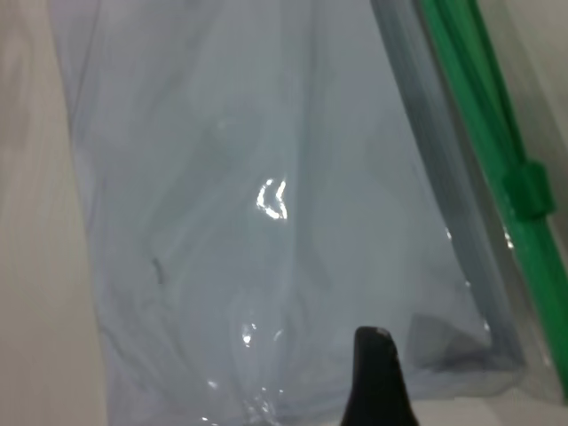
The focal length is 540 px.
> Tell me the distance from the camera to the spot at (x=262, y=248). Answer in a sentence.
The distance between the lens and the spot at (x=262, y=248) is 201 mm.
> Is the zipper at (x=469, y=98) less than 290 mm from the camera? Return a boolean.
True
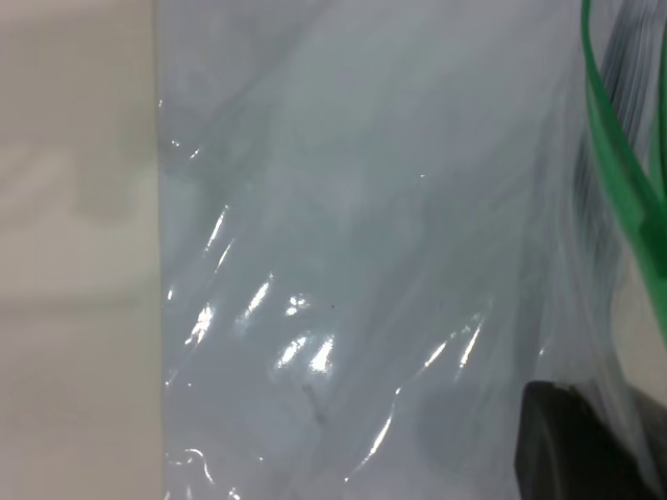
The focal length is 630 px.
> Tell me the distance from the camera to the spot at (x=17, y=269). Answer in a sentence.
The distance between the lens and the spot at (x=17, y=269) is 261 mm.
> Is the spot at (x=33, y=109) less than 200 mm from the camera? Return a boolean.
False
